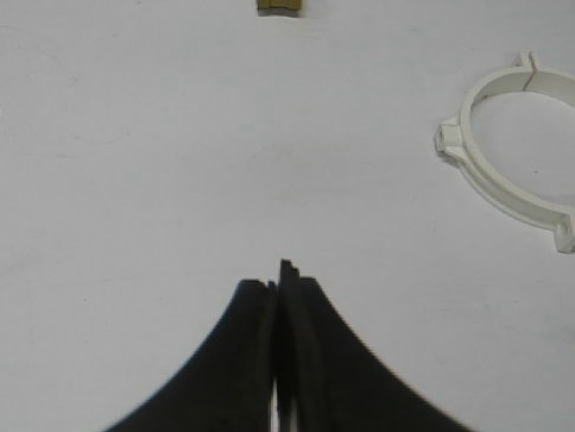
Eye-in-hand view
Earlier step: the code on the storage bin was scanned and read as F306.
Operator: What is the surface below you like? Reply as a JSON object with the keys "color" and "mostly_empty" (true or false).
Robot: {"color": "white", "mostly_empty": true}
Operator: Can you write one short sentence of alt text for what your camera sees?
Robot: A dark gripper points over a pale surface, with a white ring-shaped part at the right and a small brownish object at the top edge.
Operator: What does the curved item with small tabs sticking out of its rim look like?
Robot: A plastic pipe clamp
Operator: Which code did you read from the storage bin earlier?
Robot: The code I read from the storage bin was F306.
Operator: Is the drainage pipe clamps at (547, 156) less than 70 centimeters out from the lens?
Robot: Yes
